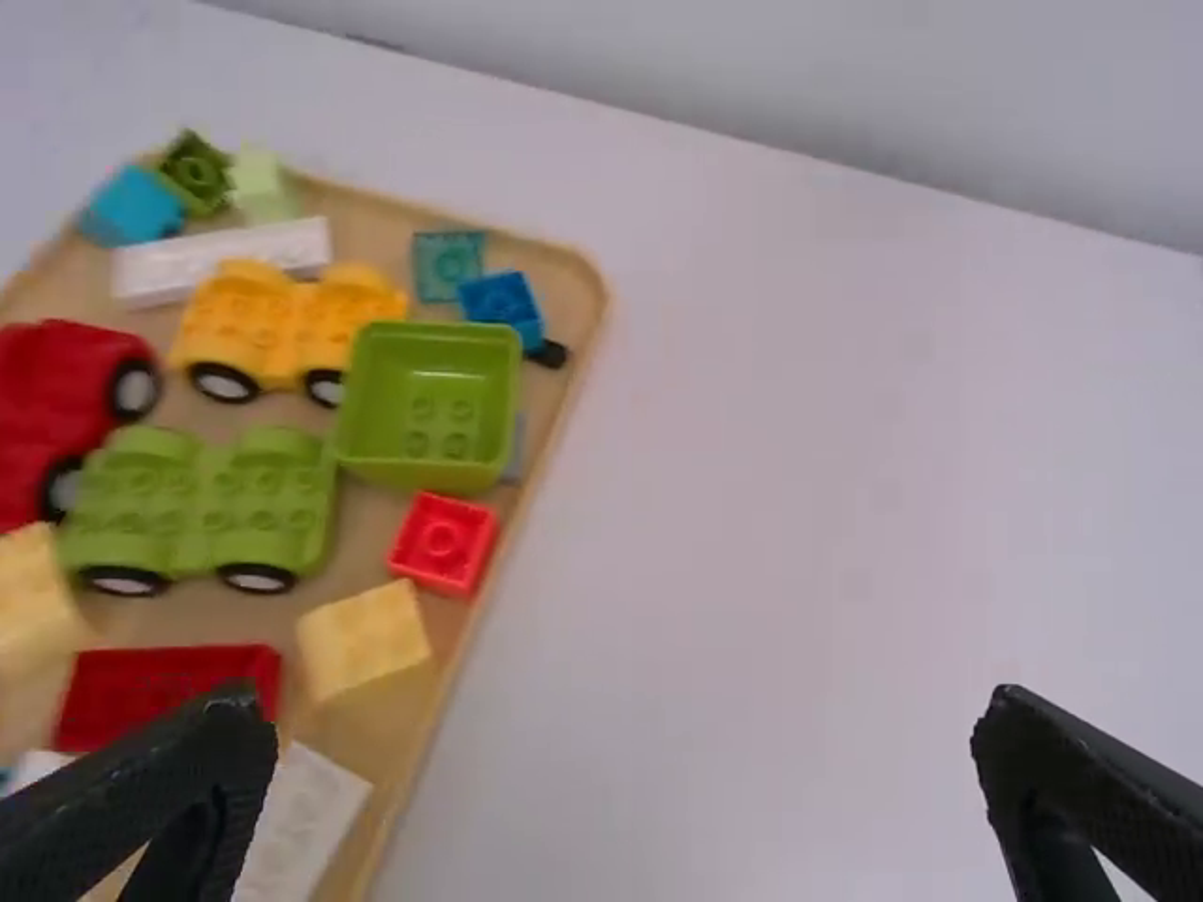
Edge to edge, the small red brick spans 3.4 cm.
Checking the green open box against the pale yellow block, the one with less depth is the pale yellow block.
